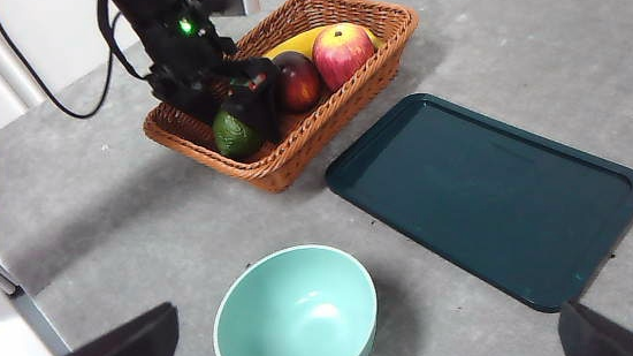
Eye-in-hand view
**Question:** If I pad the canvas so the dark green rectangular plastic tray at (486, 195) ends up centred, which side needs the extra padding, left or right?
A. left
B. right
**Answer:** B. right

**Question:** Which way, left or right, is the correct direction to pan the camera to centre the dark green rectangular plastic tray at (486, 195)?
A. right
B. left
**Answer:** A. right

